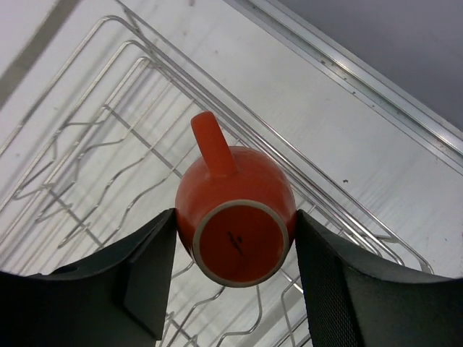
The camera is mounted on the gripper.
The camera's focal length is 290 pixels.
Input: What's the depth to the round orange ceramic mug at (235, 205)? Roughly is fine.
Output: The round orange ceramic mug at (235, 205) sits about 11 centimetres away.
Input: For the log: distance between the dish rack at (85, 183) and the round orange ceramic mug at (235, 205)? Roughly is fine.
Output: It comes to 27 centimetres.
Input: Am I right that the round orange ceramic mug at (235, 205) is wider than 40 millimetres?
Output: Yes.
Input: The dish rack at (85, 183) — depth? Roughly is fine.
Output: 32 centimetres from the camera.
